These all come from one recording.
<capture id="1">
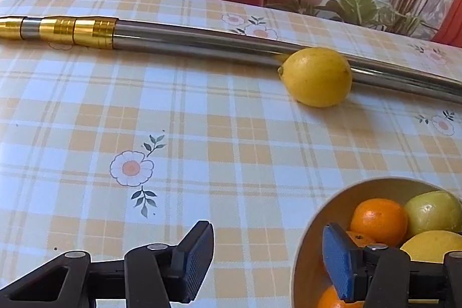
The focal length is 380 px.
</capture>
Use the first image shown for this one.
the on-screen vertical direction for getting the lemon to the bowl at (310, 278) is down
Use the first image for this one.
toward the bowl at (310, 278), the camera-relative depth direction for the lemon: closer
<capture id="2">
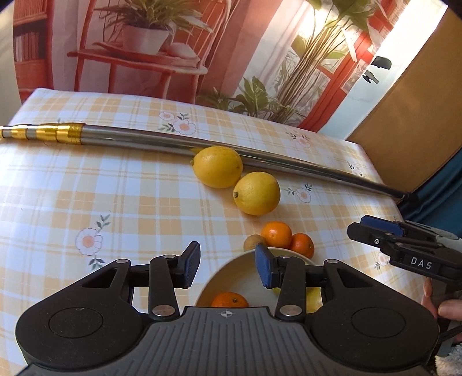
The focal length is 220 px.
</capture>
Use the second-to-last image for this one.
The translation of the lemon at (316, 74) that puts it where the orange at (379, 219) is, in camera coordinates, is 0.032 meters to the right, 0.108 meters down and 0.076 meters back.
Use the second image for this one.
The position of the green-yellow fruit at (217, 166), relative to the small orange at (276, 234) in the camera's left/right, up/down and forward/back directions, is 0.071 meters to the left, 0.081 meters up and 0.003 meters forward.
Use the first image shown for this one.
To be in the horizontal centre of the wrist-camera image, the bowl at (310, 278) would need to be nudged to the left.
